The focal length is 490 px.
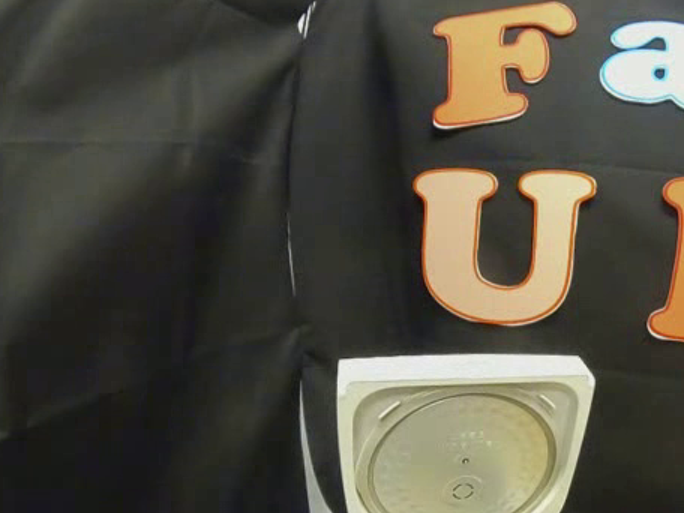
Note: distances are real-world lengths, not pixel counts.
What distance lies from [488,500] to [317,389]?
62.0 cm

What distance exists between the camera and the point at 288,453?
39.28 inches

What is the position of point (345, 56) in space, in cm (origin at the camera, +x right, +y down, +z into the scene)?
(-3.4, -45.9, 91.1)

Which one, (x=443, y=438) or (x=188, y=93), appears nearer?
(x=443, y=438)

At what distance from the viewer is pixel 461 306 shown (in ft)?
2.45

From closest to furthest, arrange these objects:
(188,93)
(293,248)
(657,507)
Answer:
(657,507) → (188,93) → (293,248)

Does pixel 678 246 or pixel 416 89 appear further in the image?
pixel 416 89

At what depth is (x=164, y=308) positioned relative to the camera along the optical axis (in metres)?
0.73

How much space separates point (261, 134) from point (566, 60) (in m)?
0.56

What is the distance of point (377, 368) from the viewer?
0.39 meters

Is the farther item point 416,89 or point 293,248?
point 293,248

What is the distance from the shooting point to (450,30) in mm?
796

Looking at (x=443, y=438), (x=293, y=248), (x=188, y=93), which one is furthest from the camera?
(x=293, y=248)

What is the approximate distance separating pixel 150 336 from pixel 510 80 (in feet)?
2.37

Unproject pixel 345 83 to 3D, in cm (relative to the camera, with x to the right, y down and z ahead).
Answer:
(-2.4, -38.7, 90.8)

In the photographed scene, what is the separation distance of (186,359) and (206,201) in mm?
288

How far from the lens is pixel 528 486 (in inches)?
16.44

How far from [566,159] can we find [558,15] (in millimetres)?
328

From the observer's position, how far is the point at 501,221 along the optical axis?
0.72 meters

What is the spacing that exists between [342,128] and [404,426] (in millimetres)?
686

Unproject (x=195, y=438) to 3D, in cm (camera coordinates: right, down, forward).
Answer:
(-27.7, 32.4, 76.0)

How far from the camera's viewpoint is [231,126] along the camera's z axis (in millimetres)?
845

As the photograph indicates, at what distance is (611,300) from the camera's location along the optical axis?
24.35 inches
